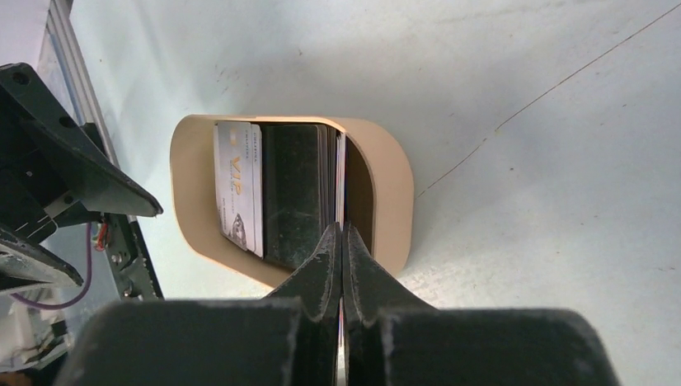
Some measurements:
<question>Going by depth from the camera, is the point at (x=631, y=44) the nearer one relative to the point at (x=51, y=136)? Yes or no?</question>
<answer>Yes.</answer>
<question>Going by depth from the camera, is the point at (x=556, y=50) the nearer one relative to the point at (x=288, y=79)? Yes or no?</question>
<answer>Yes.</answer>
<question>Going by depth from the camera, is the point at (x=46, y=127) the nearer one relative to the point at (x=202, y=79)? Yes or no?</question>
<answer>Yes.</answer>
<question>Looking at this photo, what's the depth of the point at (x=601, y=31) in cm? Just the number.</question>
<answer>13.0</answer>
<question>Between the point at (x=51, y=136) and the point at (x=46, y=127), what's the distance in cm? Just the number.</question>
<answer>0.6</answer>
